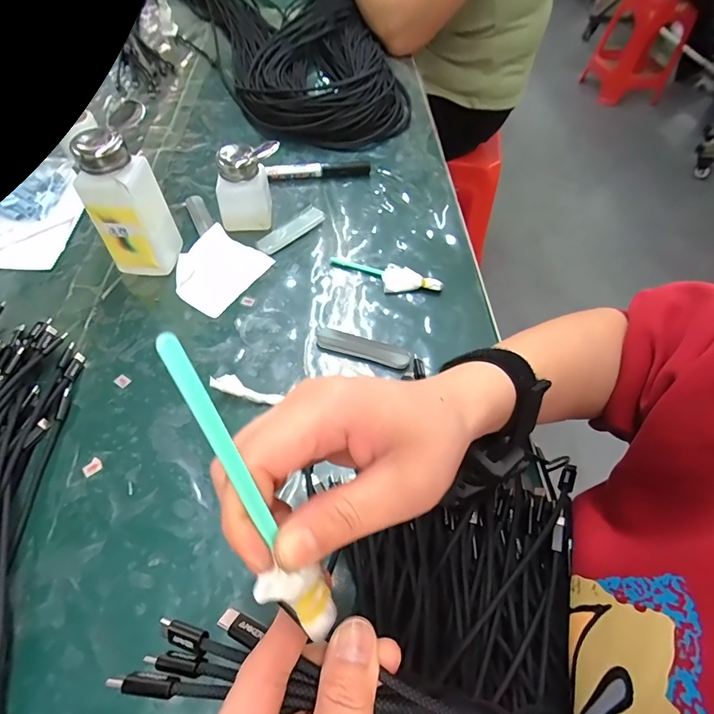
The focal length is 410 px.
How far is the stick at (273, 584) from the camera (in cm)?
12.9
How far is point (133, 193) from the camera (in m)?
0.35
